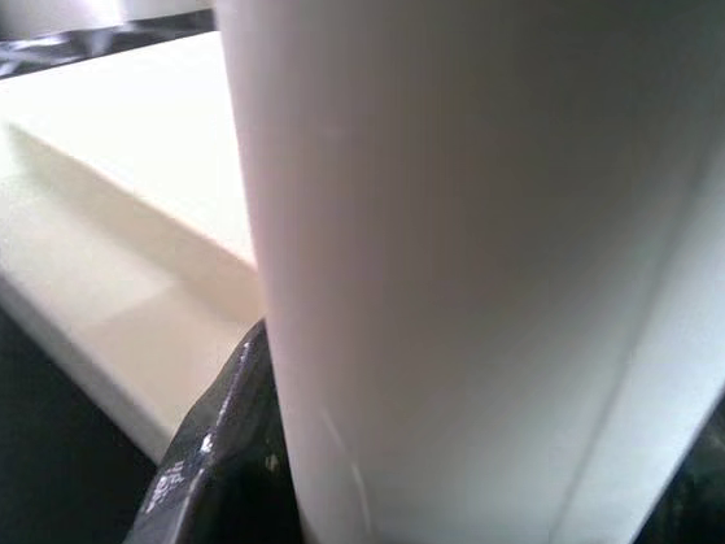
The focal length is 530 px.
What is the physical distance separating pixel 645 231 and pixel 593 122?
11 mm

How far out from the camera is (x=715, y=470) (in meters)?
0.057

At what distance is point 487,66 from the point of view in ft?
0.126

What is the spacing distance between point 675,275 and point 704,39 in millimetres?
20

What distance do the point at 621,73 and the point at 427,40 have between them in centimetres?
1.5

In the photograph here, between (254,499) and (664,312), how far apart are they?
4.7 cm

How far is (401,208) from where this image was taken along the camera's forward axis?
46 millimetres

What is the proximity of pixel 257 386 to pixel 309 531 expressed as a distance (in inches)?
0.72

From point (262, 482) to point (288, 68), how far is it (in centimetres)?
4.4

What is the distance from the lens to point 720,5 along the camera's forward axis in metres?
0.035

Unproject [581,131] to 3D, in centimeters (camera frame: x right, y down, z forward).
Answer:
(1.7, -1.1, 4.0)

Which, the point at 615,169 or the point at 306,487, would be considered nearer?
the point at 615,169

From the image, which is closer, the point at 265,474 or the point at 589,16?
the point at 589,16

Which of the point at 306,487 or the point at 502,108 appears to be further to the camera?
the point at 306,487

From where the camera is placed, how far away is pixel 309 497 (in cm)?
6.2

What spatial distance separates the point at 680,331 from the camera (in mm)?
50

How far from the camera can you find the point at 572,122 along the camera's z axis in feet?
0.130

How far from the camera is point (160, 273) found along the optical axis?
0.225 m

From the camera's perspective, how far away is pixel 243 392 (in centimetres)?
6.5

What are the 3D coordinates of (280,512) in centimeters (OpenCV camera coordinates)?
(-0.9, 2.8, 6.3)

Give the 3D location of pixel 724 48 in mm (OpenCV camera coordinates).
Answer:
(26, -16, 37)
